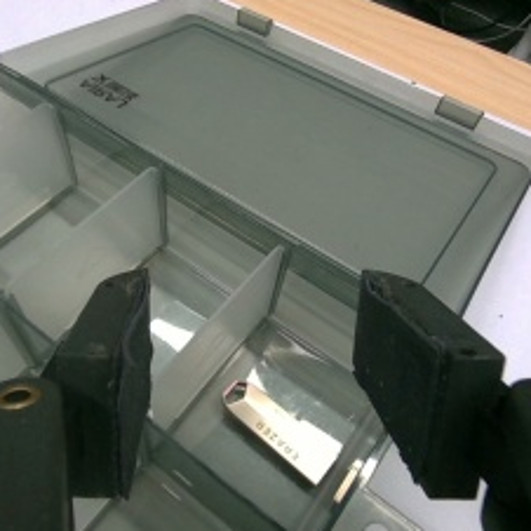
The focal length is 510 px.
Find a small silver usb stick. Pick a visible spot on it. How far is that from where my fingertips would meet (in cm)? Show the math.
Where the fingertips would meet: pixel (250, 318), depth ≈ 11.2 cm
Small silver usb stick: pixel (290, 435), depth ≈ 15.3 cm
Forward = object depth − fingertip depth = 15.3 − 11.2 = 4.1 cm
Right of the fingertips ≈ 1.5 cm
Down from the fingertips ≈ 3.8 cm
Total distance = √(forward² + right² + down²) = √(4.1² + 1.5² + 3.8²) = 5.8 cm
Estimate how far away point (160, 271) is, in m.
0.19
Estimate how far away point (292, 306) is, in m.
0.18
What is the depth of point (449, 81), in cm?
29.5
